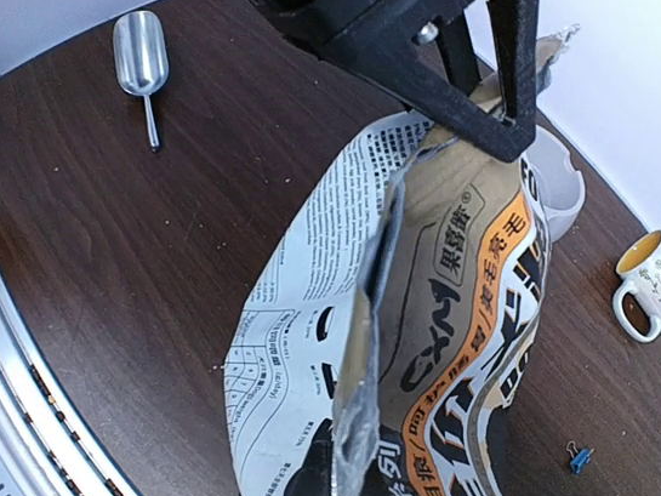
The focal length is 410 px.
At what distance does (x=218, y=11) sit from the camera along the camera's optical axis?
501 millimetres

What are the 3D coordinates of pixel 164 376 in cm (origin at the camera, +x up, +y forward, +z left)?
(-10.6, 30.8, 13.6)

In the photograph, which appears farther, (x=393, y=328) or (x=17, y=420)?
(x=17, y=420)

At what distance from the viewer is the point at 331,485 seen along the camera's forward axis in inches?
2.89

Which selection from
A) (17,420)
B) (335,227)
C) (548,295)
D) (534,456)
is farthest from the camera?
(548,295)

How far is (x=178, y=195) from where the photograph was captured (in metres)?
0.376

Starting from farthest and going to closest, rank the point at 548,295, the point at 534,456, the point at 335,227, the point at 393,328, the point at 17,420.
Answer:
the point at 548,295, the point at 534,456, the point at 17,420, the point at 335,227, the point at 393,328

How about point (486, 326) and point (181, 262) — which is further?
point (181, 262)

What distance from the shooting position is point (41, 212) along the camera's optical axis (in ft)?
1.095

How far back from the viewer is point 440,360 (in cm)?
16.2

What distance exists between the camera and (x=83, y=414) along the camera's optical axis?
277 mm

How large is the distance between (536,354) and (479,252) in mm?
302

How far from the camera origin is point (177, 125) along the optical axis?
0.408 metres

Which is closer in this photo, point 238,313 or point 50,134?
point 238,313

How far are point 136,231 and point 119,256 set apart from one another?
0.029 metres

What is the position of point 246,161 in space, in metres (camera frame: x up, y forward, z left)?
(0.087, 0.408, 0.085)

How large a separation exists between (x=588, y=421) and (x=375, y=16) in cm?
47.5

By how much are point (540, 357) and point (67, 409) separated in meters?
0.456

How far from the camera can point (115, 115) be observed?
0.397 m

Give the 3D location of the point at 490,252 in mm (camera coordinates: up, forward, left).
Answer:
(-2, 162, -66)

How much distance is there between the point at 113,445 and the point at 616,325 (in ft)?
1.855

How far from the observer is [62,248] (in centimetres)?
32.7

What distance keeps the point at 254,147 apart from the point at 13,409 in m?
0.346
